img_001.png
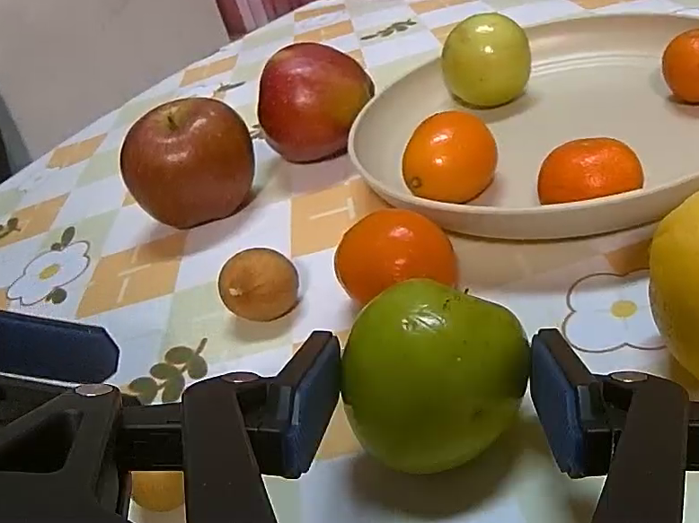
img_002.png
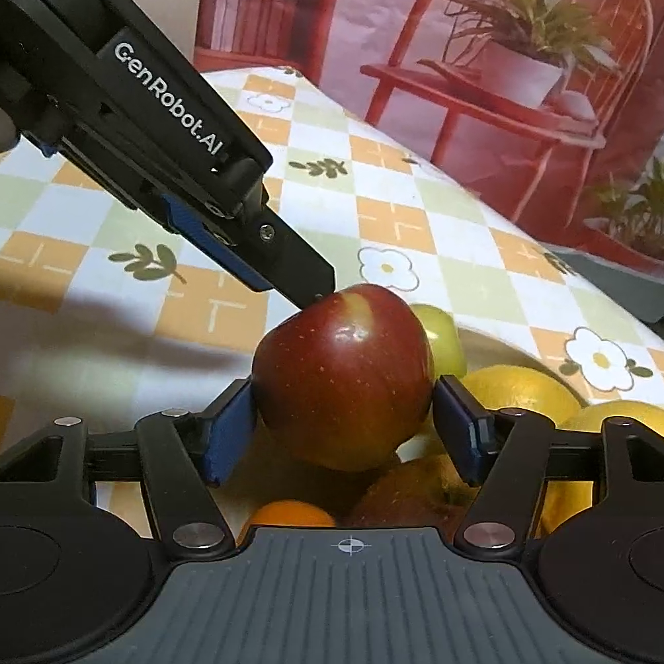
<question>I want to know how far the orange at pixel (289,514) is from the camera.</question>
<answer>Roughly 15 cm.</answer>
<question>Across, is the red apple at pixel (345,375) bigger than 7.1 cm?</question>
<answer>Nope.</answer>
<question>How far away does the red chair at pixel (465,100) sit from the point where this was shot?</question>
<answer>Roughly 78 cm.</answer>
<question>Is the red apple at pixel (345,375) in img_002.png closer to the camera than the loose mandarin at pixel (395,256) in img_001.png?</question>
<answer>Yep.</answer>
